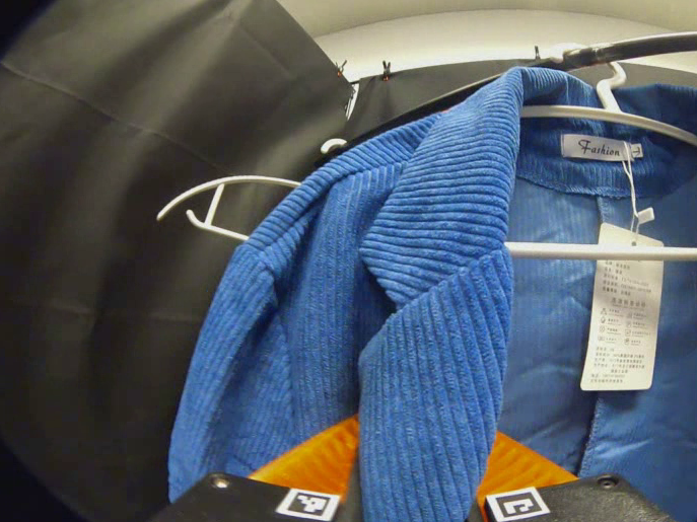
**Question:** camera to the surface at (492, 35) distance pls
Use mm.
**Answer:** Along the camera's viewing axis, the surface at (492, 35) is 1332 mm out.

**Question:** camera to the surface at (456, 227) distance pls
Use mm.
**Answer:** Along the camera's viewing axis, the surface at (456, 227) is 100 mm out.

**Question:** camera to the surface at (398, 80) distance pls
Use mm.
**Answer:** Along the camera's viewing axis, the surface at (398, 80) is 962 mm out.

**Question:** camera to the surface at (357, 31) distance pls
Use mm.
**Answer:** Along the camera's viewing axis, the surface at (357, 31) is 1890 mm out.

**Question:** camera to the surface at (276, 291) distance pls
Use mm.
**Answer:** Along the camera's viewing axis, the surface at (276, 291) is 142 mm out.

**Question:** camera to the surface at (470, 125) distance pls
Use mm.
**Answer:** Along the camera's viewing axis, the surface at (470, 125) is 115 mm out.

